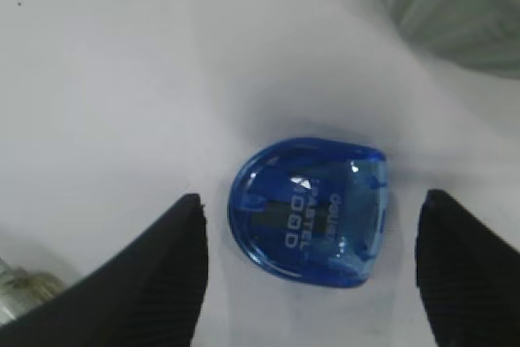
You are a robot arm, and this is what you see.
1. Determine how far the end effector tips are from the blue pencil sharpener. I need it in metres.
0.002 m
